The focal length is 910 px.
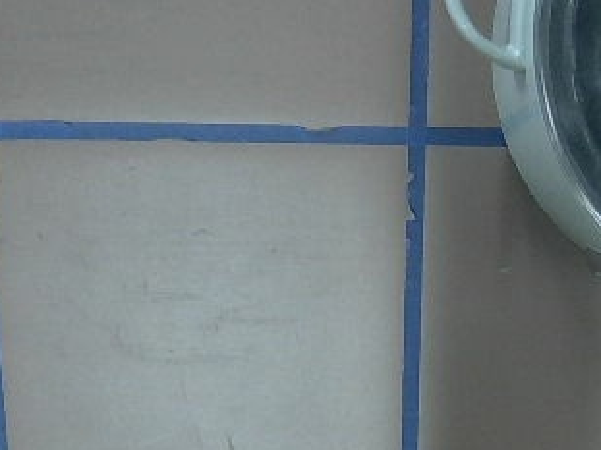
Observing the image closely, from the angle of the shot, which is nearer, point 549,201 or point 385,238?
point 549,201

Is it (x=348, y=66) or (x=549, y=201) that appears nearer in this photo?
(x=549, y=201)

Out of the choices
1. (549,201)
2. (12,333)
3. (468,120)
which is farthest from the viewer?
(12,333)

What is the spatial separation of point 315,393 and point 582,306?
0.527ft

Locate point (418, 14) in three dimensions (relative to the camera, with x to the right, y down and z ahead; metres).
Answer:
(0.063, -0.112, 0.487)

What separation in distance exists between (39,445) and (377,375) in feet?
0.663

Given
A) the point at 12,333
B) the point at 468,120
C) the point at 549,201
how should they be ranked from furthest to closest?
the point at 12,333, the point at 468,120, the point at 549,201

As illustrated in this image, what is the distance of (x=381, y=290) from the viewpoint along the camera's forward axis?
1.666 ft

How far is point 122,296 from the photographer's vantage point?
524mm

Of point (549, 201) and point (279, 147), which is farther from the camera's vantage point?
point (279, 147)

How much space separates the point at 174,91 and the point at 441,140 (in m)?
0.146

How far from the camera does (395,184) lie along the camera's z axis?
500 millimetres

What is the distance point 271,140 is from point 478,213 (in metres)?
0.120

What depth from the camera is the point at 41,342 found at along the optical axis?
532 millimetres

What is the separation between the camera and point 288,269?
1.680ft

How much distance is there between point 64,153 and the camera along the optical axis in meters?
0.517

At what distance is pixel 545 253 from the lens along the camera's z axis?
1.624 ft

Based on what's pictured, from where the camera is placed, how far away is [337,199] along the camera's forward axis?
1.654ft

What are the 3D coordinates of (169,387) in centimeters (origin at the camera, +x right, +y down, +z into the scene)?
(-7.5, 9.4, 52.8)

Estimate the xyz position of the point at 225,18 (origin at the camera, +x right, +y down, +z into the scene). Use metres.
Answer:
(-0.039, -0.109, 0.498)

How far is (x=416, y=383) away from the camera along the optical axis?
51.3cm

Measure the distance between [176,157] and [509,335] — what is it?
21.0 cm

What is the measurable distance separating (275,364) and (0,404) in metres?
0.161
